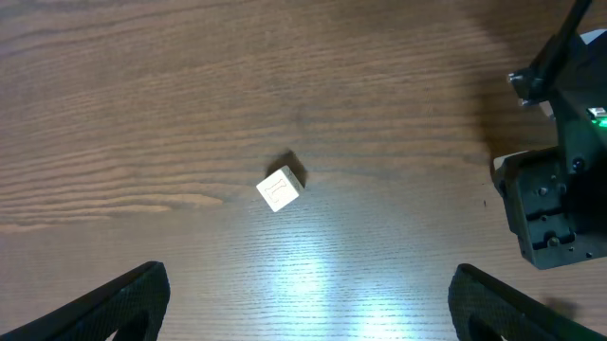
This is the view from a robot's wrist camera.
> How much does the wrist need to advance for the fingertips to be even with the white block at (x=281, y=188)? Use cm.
About 17.5 cm.
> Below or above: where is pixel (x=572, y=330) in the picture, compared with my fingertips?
In the picture, pixel (x=572, y=330) is below the fingertips.
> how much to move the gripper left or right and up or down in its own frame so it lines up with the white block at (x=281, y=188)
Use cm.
It's 2.2 cm left and 6.6 cm down.
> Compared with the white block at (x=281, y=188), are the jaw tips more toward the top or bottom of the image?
The jaw tips are closer to the bottom edge than the white block at (x=281, y=188).
